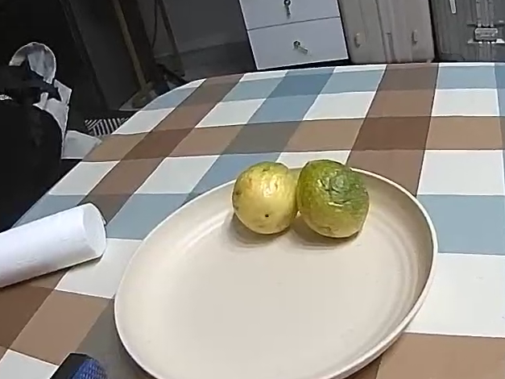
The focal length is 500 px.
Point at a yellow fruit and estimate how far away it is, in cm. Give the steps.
Position in the image: (263, 198)
Edge pixels: (264, 162), (264, 235)
Apparent span = 235 - 162 = 73 px
Physical span ≈ 4.8 cm
Depth = focal length * physical span / apparent span = 500 * 4.8 / 73 = 32.9 cm
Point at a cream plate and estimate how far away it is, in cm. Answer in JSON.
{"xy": [209, 354], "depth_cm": 25.9}
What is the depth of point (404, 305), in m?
0.257
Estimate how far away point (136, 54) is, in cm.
222.8
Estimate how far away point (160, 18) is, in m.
2.322
